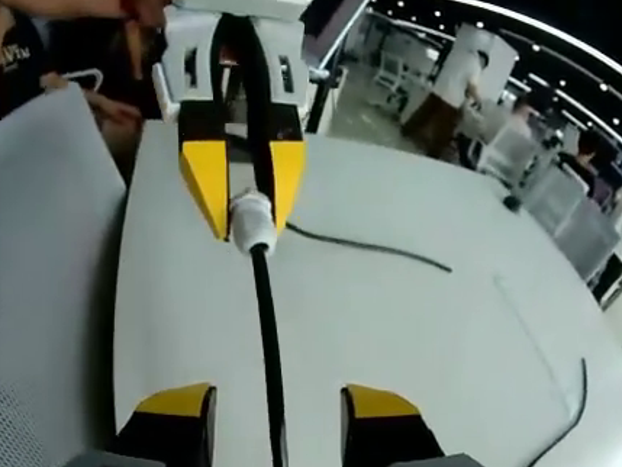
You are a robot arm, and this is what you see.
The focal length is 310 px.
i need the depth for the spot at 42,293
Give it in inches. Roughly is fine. I'd say 7 in.
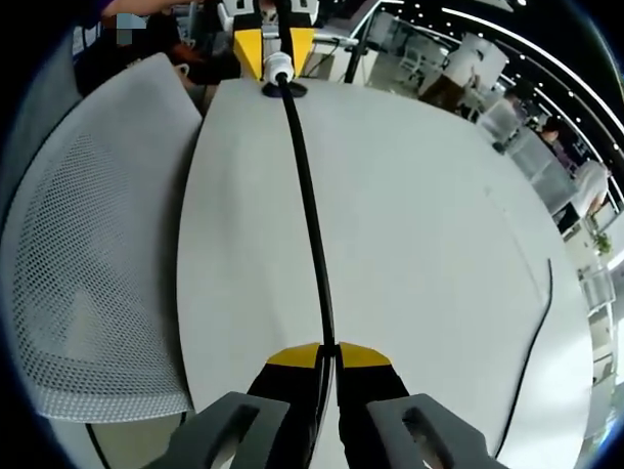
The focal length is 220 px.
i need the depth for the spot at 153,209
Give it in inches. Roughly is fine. I'd say 8 in.
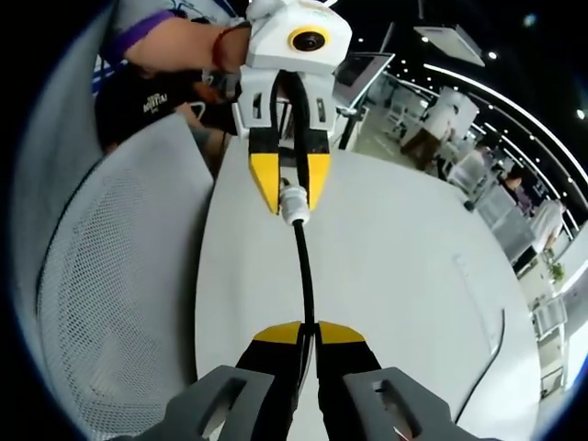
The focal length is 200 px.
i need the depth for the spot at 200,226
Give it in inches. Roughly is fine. I'd say 12 in.
